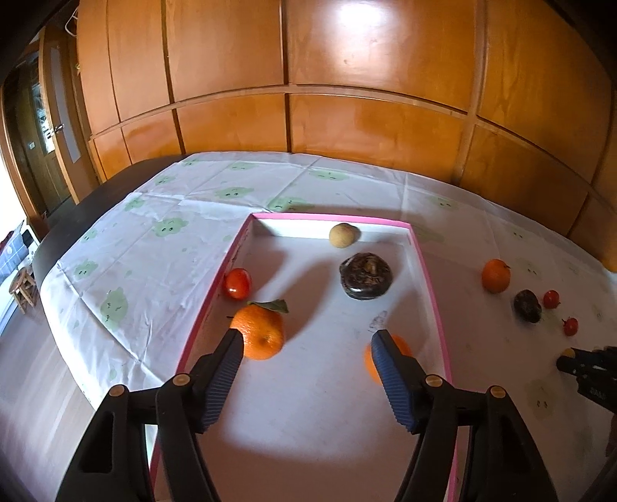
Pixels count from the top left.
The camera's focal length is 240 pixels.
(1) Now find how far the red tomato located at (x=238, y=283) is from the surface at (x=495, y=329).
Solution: 26.2 cm
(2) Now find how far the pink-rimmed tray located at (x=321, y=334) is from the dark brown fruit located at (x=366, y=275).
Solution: 6.3 cm
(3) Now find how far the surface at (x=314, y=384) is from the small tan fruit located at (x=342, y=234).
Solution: 15.3 cm
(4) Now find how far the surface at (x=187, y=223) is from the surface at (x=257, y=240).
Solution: 12.9 cm
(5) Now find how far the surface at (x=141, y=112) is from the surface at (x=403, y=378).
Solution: 95.5 cm
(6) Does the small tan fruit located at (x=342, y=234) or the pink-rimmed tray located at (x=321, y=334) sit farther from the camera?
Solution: the small tan fruit
